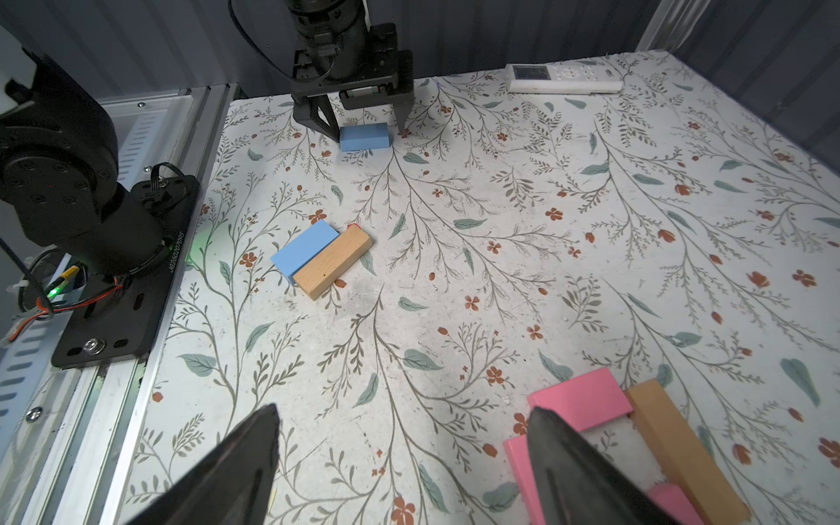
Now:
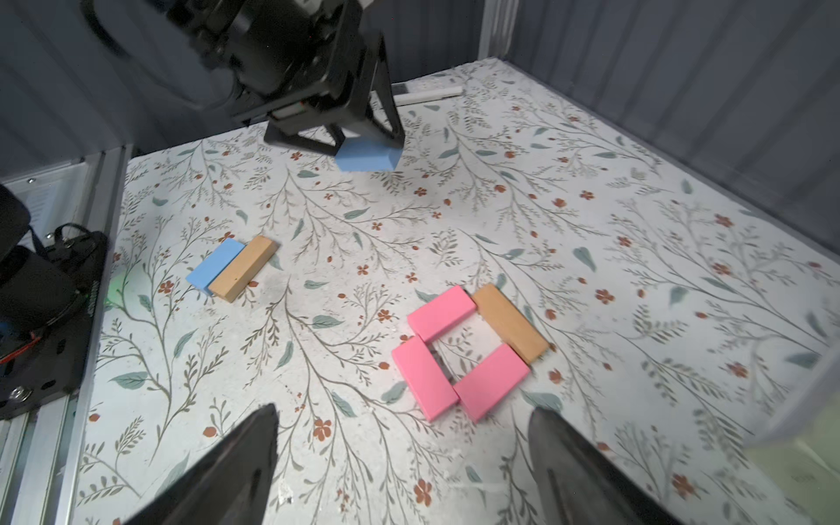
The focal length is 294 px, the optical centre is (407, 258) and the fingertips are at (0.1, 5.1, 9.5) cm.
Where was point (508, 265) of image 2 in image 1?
[675, 354]
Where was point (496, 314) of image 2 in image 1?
[664, 434]
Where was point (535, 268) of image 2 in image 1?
[717, 371]
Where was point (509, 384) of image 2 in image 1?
out of view
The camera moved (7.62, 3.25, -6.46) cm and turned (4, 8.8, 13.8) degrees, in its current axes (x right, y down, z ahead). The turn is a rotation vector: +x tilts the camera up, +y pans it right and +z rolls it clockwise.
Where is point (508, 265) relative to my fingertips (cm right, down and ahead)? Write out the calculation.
Match in image 1: (675, 354)
Lens distortion: small
With the camera's turn undone = (675, 354) rotated by (-4, -8.8, -13.8) degrees = (621, 309)
Parallax in x = 621 − 508 = 113 px
Pixels from centre = 621 − 407 = 214 px
Depth = (focal length × move right − pixels from centre × move ahead) ÷ parallax = (294 × 7.62 − 214 × (-6.46)) ÷ 113 = (2240.28 − (-1382.44)) ÷ 113 = 3622.72 ÷ 113 = 32.1 cm
Right of the camera = (x − centre x) × depth ÷ focal length = (508 − 407) × 32.1 ÷ 294 = 11.0 cm
Down from the camera = (y − centre y) × depth ÷ focal length = (265 − 258) × 32.1 ÷ 294 = 0.8 cm
From the fingertips = (right, down, depth) − fingertips = (11.0, 0.8, 32.1) − (0.1, 5.1, 9.5) = (10.9, -4.3, 22.6) cm
Would the fingertips close on that exact spot? no
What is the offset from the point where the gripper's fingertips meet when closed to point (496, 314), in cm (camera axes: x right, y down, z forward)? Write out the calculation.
Match in image 1: (664, 434)
Lens distortion: small
With the camera's turn undone = (664, 434) rotated by (-4, -8.8, -13.8) degrees = (633, 383)
Parallax in x = 633 − 496 = 137 px
Pixels from centre = 633 − 407 = 226 px
Depth = (focal length × move right − pixels from centre × move ahead) ÷ parallax = (294 × 7.62 − 226 × (-6.46)) ÷ 137 = (2240.28 − (-1459.96)) ÷ 137 = 3700.24 ÷ 137 = 27.0 cm
Right of the camera ≈ 8.2 cm
Down from the camera ≈ 4.8 cm
From the fingertips = (right, down, depth) − fingertips = (8.2, 4.8, 27.0) − (0.1, 5.1, 9.5) = (8.1, -0.3, 17.5) cm
Would the fingertips close on that exact spot? no
